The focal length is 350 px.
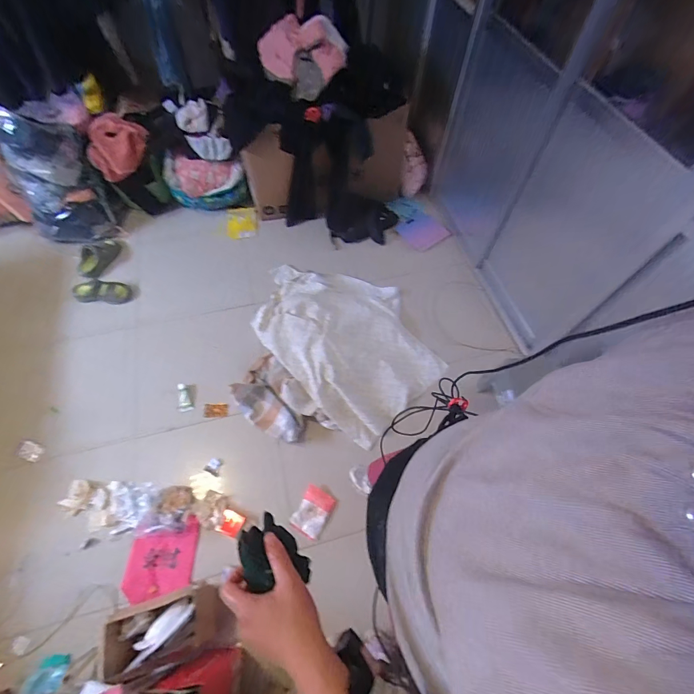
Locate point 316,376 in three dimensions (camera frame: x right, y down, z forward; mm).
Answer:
(-134, 131, 1566)

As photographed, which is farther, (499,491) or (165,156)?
(165,156)

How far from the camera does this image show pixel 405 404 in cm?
165.8

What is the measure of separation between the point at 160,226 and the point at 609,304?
88.48 inches

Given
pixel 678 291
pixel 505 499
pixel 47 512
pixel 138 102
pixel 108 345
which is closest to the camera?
pixel 505 499

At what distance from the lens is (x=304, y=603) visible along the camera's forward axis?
37.1 centimetres

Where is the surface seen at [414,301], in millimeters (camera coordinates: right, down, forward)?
(387, -260, 2005)

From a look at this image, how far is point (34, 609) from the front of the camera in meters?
1.238

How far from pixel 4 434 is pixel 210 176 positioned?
1.634 meters

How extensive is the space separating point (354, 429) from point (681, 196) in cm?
138.8

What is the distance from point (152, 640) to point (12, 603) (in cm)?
61.7

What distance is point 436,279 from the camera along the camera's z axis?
2.090 m

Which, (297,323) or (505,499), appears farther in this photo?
(297,323)

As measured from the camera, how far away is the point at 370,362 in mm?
1710

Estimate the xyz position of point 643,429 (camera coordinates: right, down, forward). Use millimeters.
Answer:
(173, 48, 205)

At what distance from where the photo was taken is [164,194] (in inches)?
83.99

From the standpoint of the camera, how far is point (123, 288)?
6.366 feet

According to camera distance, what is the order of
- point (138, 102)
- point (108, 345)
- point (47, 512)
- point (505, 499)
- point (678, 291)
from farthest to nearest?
point (138, 102), point (108, 345), point (47, 512), point (678, 291), point (505, 499)

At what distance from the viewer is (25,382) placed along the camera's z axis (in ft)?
5.454

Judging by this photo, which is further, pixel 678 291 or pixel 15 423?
pixel 15 423

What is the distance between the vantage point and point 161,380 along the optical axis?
6.060ft

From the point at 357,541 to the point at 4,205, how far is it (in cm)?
252.9

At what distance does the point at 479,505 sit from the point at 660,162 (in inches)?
52.28
